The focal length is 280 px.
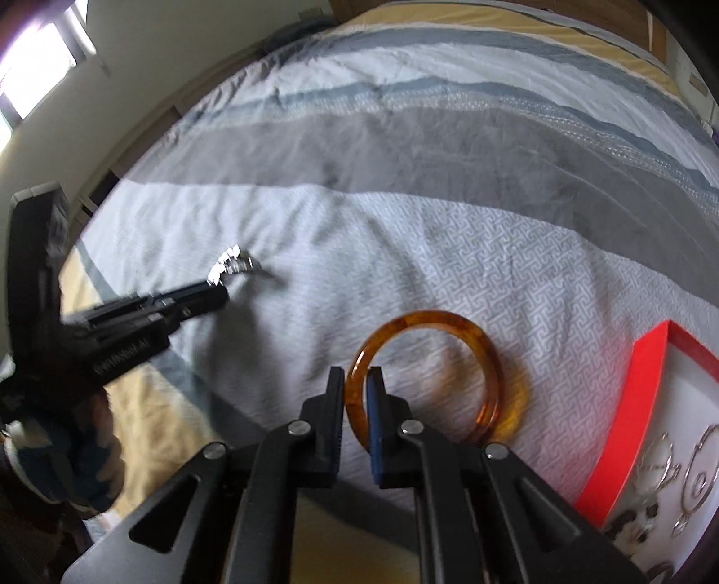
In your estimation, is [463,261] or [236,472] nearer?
[236,472]

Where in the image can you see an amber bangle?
[476,342]

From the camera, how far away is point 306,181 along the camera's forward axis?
0.24 m

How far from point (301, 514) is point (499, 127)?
34.1 cm

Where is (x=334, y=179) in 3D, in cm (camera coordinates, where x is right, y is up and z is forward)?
(-1.9, 10.7, 22.5)

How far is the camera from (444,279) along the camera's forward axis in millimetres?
154

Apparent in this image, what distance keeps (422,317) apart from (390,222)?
0.09m

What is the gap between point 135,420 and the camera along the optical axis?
167 millimetres

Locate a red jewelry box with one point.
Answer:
[638,404]

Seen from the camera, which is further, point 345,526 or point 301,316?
point 301,316

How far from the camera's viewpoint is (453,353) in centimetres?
13.5

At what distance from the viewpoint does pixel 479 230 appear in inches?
6.32

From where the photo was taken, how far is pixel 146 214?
321mm

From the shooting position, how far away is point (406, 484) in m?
0.07

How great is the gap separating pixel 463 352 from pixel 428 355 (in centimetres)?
1.9

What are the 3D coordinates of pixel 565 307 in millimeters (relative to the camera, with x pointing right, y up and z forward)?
(119, -3, 124)

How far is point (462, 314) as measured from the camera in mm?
142

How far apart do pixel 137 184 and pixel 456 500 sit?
677mm
